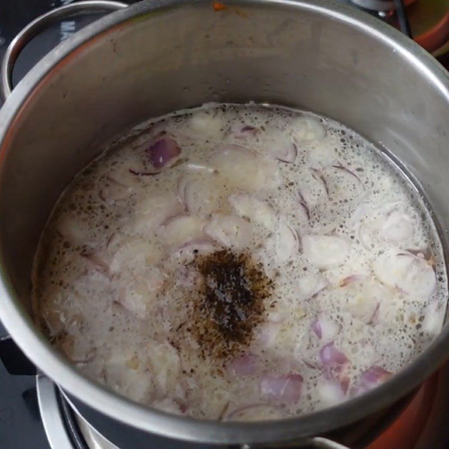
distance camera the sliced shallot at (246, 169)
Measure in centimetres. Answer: 46.2 centimetres, roughly.
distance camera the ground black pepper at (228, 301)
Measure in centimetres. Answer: 42.2 centimetres, roughly.
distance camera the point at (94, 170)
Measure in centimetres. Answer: 46.7 centimetres, roughly.
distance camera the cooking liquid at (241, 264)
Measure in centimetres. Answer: 43.4 centimetres, roughly.
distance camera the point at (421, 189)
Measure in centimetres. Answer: 46.2 centimetres, roughly.
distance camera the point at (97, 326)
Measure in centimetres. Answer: 41.4 centimetres, roughly.
